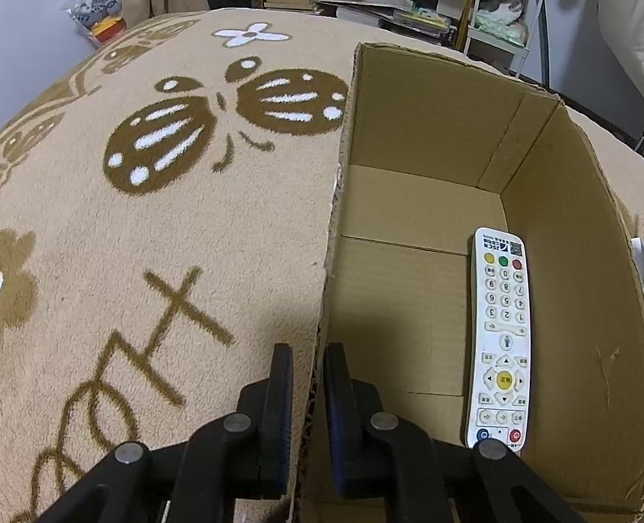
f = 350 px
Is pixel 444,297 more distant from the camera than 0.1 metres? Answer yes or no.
Yes
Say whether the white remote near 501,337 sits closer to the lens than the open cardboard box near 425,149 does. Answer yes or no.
Yes
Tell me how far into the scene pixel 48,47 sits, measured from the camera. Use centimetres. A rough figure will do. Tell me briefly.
Measured from the camera, pixel 48,47 is 74 centimetres away.
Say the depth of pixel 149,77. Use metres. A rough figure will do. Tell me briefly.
The distance between the lens and pixel 149,77 is 0.34 metres.
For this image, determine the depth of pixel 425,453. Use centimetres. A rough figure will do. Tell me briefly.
The camera is separated from pixel 425,453 by 7 centimetres.
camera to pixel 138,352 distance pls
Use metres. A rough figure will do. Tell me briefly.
Seen from the camera, pixel 138,352 lies at a depth of 0.19 metres.
